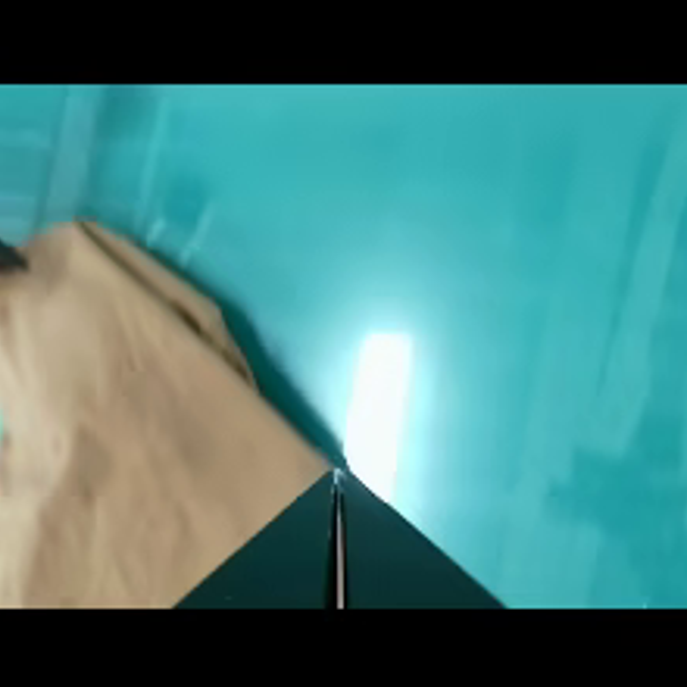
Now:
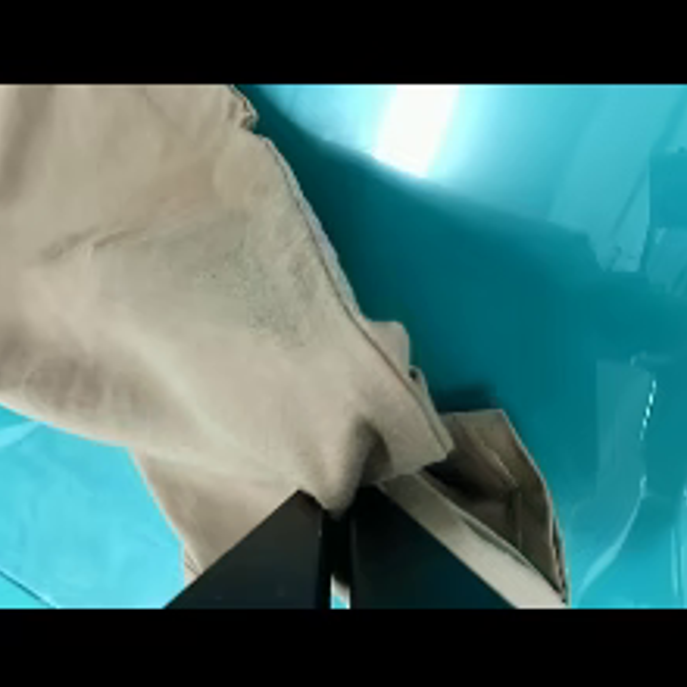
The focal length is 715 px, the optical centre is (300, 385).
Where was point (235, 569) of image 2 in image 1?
on the gripper
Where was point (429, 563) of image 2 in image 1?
on the gripper
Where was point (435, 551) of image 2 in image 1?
on the gripper
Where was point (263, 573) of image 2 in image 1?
on the gripper
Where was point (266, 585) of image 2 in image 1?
on the gripper
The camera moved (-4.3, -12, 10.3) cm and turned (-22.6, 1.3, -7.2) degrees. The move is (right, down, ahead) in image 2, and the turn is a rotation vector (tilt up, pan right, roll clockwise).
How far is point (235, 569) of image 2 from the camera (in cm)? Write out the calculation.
Match in image 1: it moves with the camera, so can't triangulate
Estimated depth: about 11.7 cm
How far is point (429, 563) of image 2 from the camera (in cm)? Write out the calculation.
Match in image 1: it moves with the camera, so can't triangulate
Estimated depth: about 11.9 cm
